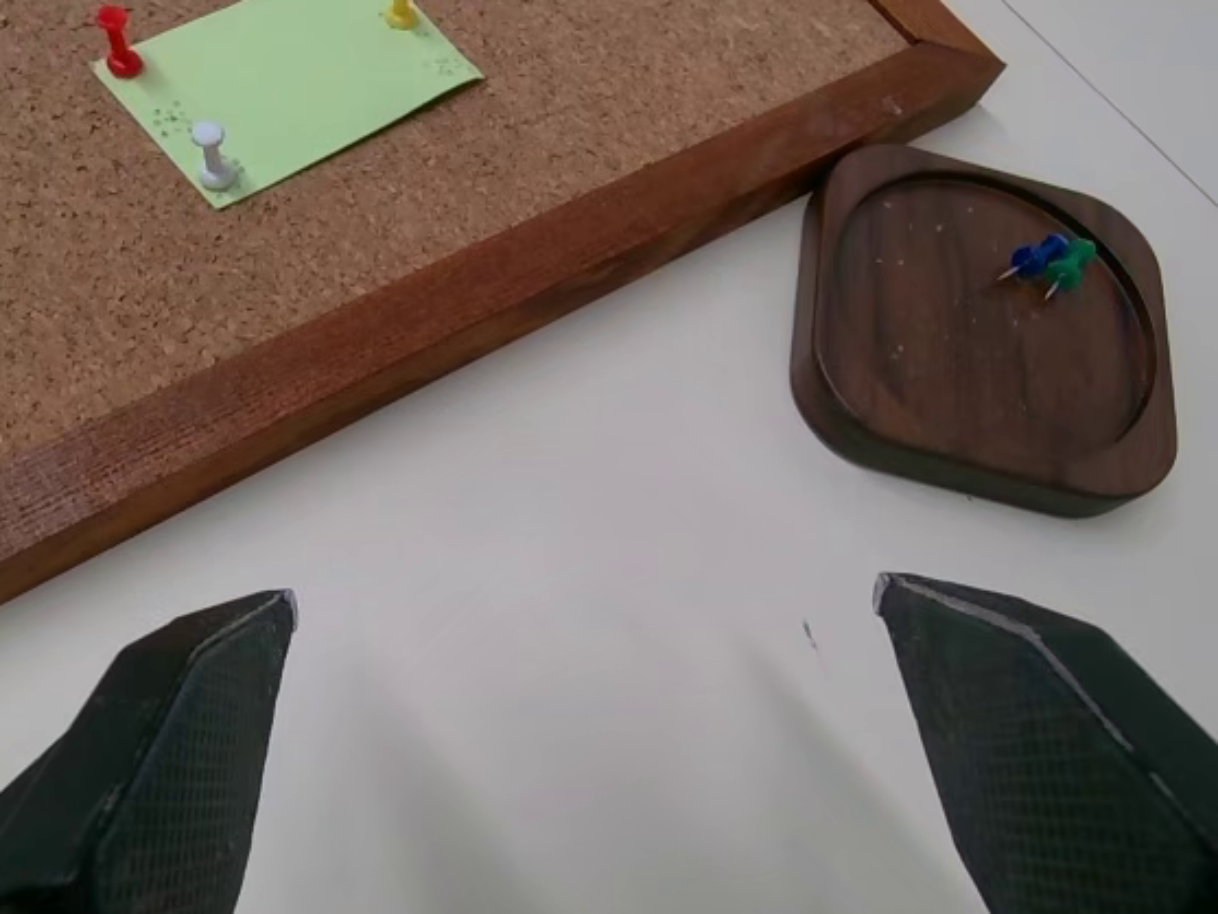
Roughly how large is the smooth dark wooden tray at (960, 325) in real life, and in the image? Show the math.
Physical span ≈ 9.1 cm
Endpoints: (796, 283), (1171, 380)
Apparent span = √((1171 − 796)² + (380 − 283)²) = 387 px
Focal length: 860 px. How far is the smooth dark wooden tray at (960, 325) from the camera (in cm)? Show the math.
Depth = focal length × physical span ÷ apparent span = 860 × 9.1 ÷ 387 = 20.2 cm
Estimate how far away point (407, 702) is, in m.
0.16
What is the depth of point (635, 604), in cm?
17.5
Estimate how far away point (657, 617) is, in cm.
17.5
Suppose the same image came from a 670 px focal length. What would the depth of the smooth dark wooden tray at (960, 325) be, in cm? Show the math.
Depth = focal length × physical span ÷ apparent span = 670 × 9.1 ÷ 387 = 15.8 cm
